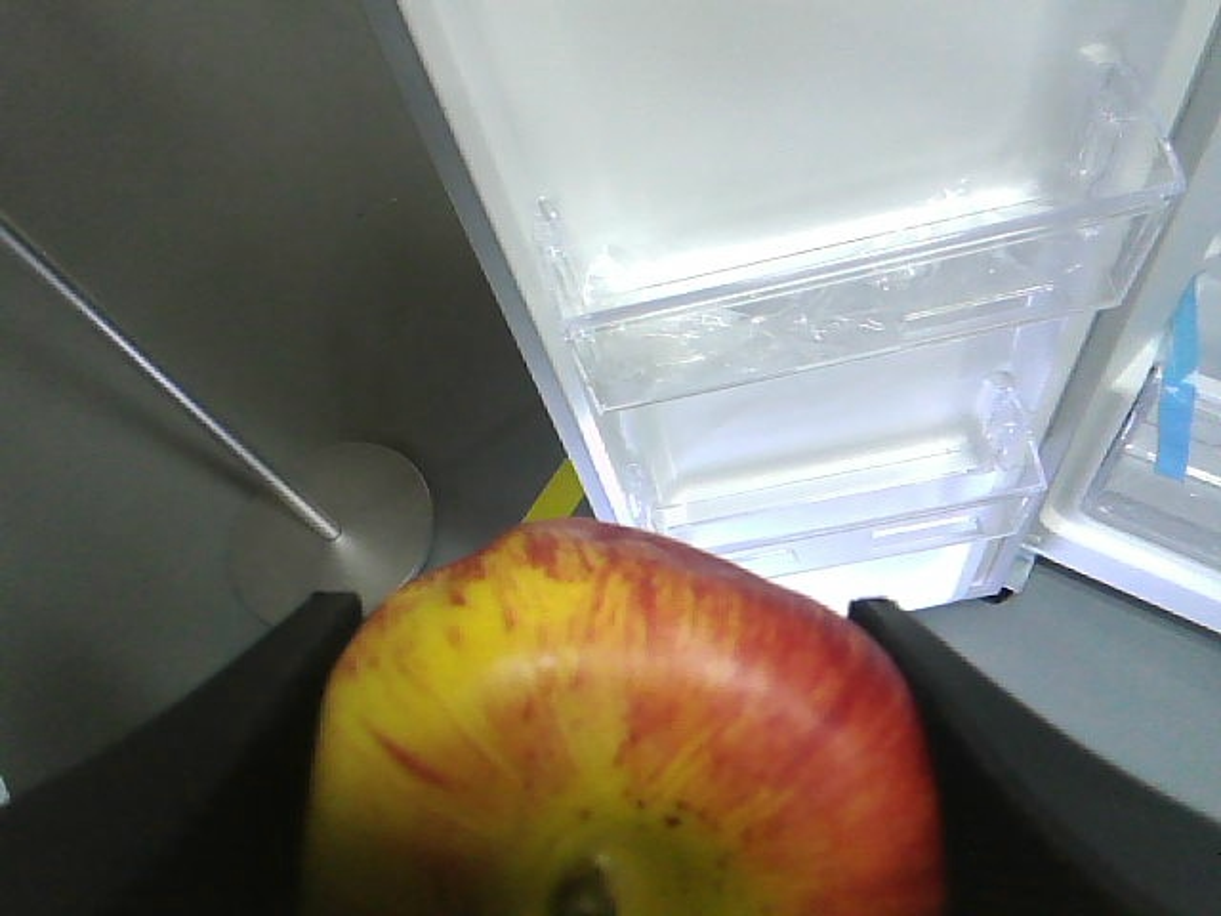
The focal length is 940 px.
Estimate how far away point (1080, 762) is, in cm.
8.0
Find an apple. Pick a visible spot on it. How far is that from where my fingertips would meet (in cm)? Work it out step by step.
Where the fingertips would meet: pixel (609, 665), depth ≈ 12.0 cm
Apple: pixel (592, 720), depth ≈ 8.4 cm
Ahead = object depth - fingertip depth = 8.4 - 12.0 = -3.6 cm
Right of the fingertips ≈ -0.2 cm
Down from the fingertips ≈ -0.4 cm
Straight-line distance = sqrt(ahead^2 + right^2 + down^2) = sqrt((-3.6)^2 + (-0.2)^2 + (-0.4)^2) = 3.6 cm
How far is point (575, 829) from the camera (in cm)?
8.4
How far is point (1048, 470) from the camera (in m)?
0.715
